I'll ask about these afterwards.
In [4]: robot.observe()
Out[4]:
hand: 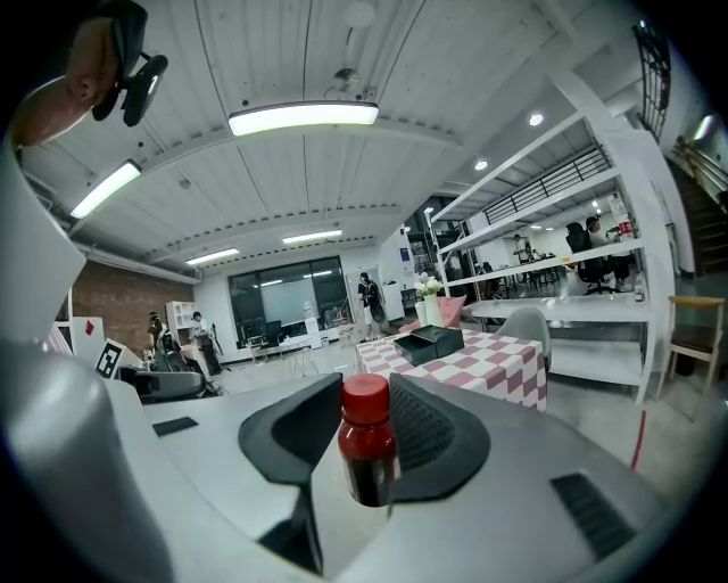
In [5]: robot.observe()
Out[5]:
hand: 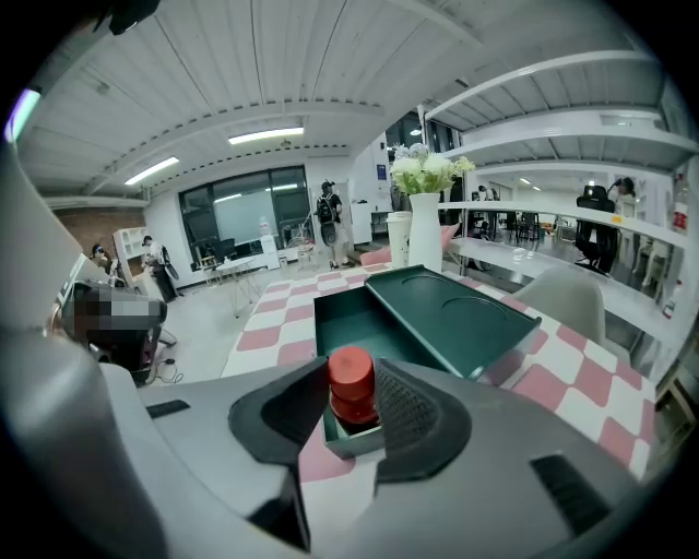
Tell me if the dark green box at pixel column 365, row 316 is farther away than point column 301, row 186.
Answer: No
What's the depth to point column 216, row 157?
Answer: 2.60 meters
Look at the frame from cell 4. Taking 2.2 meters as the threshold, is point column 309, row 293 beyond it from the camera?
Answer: Yes
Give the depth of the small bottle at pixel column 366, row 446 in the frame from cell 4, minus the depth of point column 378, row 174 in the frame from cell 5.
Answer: -4.13 meters
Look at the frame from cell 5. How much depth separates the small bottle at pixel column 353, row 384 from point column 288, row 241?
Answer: 4.10 meters
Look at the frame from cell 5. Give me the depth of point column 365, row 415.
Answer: 0.10 meters
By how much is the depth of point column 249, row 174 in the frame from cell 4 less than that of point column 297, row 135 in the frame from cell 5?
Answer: 1.03 meters
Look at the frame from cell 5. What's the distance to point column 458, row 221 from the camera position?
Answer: 2.10 meters
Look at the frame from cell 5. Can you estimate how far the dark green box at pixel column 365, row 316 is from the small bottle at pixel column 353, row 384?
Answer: 0.22 meters
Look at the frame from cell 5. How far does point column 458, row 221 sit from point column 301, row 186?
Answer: 3.73 meters
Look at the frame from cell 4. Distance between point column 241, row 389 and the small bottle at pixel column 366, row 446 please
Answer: 3.49 meters
